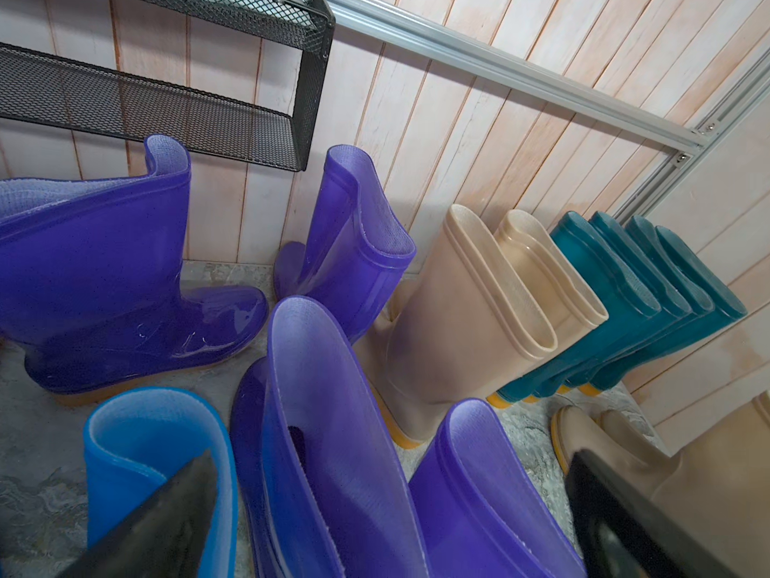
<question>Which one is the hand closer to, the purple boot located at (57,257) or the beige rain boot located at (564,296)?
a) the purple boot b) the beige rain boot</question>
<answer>a)</answer>
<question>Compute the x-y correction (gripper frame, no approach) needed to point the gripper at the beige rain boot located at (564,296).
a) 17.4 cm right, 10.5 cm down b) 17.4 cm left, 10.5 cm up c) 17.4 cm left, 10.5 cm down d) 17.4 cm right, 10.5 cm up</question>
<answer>a)</answer>
